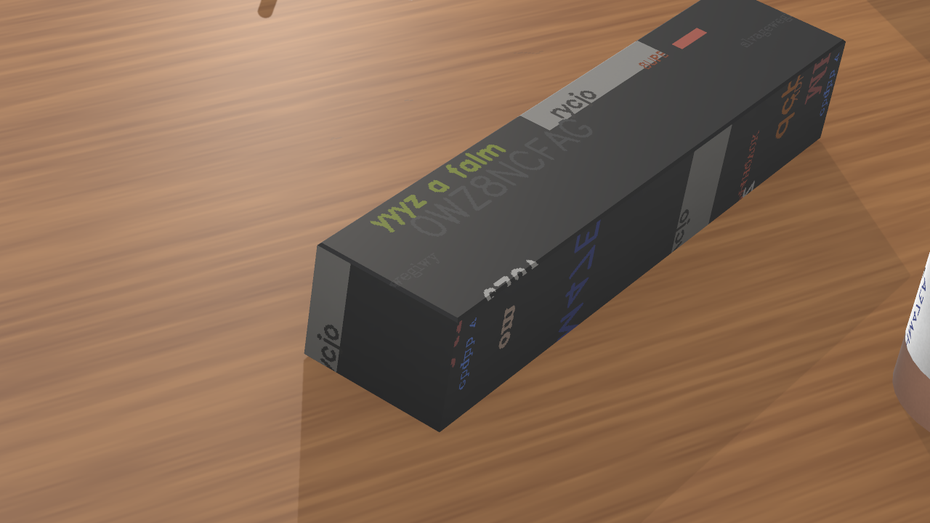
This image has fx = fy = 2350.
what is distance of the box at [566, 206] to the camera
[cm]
63.2

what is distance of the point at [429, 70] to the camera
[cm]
75.3

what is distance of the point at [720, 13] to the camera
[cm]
73.1

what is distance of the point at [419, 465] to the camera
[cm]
59.5

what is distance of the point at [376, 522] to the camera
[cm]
57.6

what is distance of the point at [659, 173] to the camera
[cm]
65.2

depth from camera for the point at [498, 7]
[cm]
79.2

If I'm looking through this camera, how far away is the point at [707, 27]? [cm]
72.3

